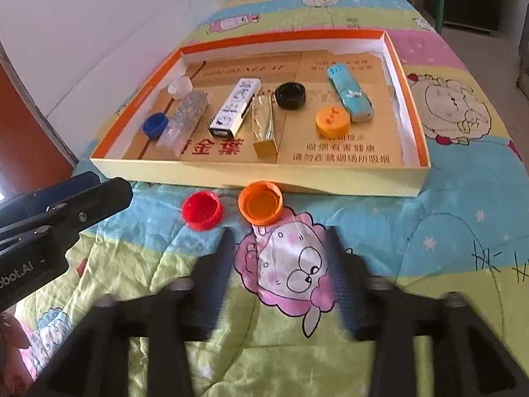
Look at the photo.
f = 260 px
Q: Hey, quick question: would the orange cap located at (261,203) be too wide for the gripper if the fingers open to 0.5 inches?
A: yes
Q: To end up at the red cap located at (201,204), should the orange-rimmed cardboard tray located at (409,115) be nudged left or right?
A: left
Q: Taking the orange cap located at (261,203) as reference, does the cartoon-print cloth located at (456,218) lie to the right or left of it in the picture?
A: right
